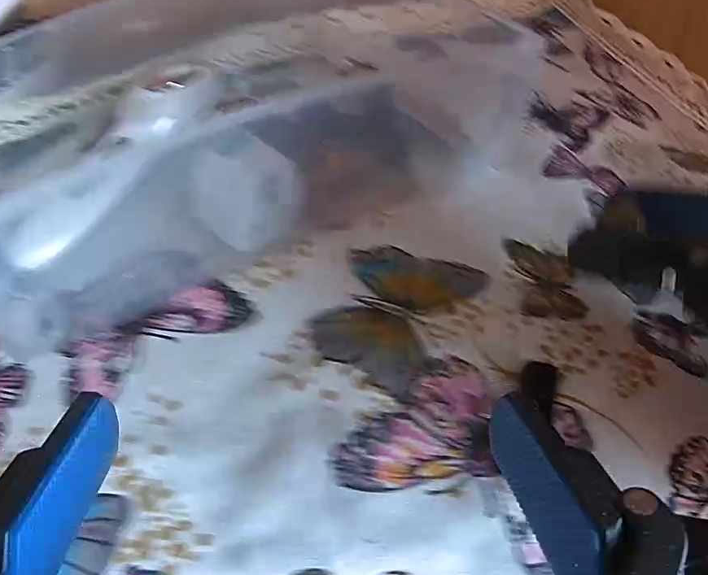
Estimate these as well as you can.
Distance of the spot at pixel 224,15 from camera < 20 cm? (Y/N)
N
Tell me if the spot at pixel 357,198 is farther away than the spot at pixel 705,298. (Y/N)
Y
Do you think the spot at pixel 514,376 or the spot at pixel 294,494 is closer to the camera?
spot at pixel 294,494
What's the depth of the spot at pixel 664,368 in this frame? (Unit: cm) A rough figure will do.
18
